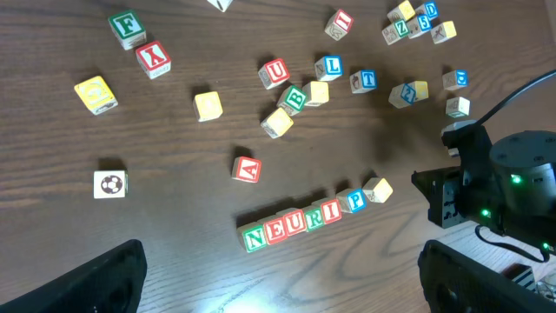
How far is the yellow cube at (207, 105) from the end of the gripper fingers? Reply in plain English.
11.9 inches in a straight line.
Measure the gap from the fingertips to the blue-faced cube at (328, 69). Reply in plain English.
The gap is 15.3 inches.
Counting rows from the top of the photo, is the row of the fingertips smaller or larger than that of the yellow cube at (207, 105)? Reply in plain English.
The row number is larger for the fingertips.
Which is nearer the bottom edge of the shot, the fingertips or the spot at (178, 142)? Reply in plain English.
The fingertips are closer to the bottom edge than the spot at (178, 142).
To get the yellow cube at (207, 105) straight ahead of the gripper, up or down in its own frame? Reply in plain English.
You'd move down.
